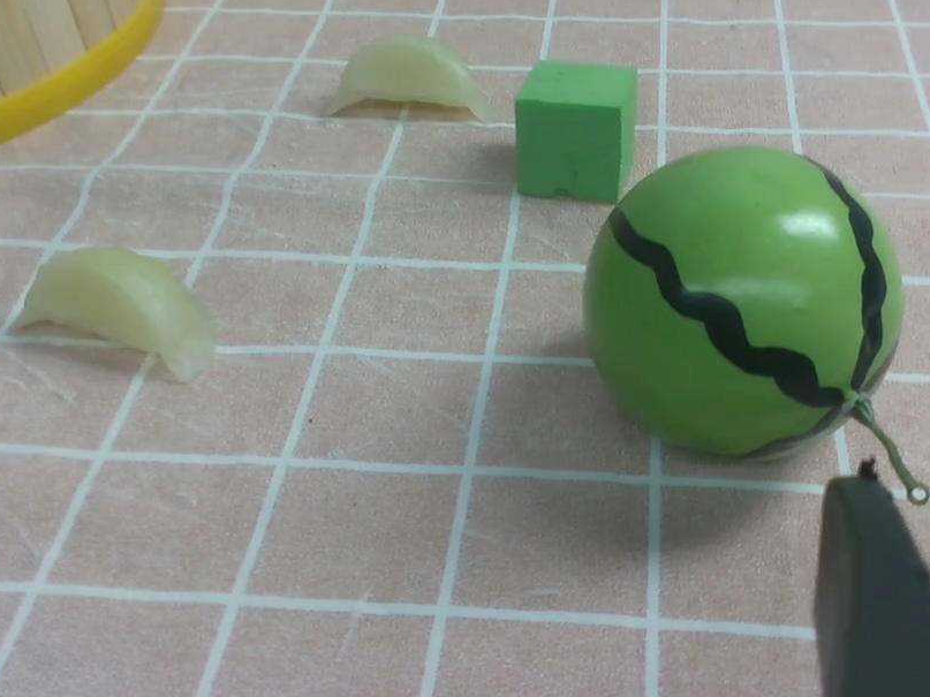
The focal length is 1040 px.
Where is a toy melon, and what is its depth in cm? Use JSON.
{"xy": [743, 303], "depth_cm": 22.3}
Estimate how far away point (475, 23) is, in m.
0.45
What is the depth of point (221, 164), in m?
0.38
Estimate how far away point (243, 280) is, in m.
0.33
